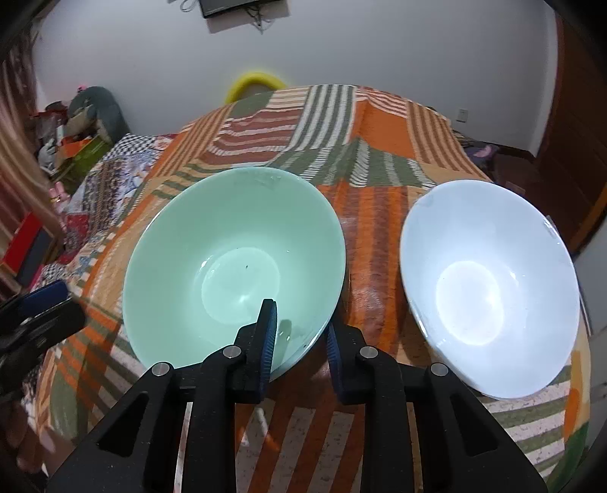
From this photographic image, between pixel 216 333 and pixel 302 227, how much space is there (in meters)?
0.094

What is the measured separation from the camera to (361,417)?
107 mm

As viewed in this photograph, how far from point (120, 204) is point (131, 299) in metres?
0.646

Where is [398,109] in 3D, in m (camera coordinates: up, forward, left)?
(0.300, 0.392, -0.213)

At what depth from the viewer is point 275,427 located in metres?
0.102

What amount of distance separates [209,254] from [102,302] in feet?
0.559

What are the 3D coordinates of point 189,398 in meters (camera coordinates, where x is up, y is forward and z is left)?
(-0.049, 0.061, 0.036)

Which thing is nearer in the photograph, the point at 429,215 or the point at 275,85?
the point at 429,215

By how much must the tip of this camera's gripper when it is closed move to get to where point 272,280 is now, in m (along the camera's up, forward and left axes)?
(0.017, 0.033, 0.018)

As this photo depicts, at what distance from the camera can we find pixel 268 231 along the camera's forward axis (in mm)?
169

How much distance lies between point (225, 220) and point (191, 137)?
451 mm

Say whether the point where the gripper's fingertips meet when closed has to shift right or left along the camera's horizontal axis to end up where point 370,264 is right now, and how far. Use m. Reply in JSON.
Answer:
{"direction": "right", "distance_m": 0.048}

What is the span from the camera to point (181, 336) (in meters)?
0.141

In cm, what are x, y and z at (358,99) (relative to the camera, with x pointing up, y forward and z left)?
(30.8, 38.8, -12.3)

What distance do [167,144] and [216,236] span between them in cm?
67.7

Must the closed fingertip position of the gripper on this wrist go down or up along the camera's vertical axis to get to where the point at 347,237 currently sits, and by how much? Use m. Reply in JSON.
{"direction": "up", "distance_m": 0.047}

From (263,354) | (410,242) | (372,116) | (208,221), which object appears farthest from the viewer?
(372,116)

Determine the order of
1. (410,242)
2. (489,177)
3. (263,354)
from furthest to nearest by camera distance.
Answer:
(489,177) > (410,242) > (263,354)

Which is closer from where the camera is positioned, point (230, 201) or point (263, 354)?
point (263, 354)

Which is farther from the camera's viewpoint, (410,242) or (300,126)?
(300,126)

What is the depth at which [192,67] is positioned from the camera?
886 millimetres

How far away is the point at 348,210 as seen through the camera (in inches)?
6.99

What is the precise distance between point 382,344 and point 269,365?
0.077 meters

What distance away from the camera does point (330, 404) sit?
109mm

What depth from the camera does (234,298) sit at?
16.2 cm

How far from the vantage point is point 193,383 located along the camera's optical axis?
0.064m

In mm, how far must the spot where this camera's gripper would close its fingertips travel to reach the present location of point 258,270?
53
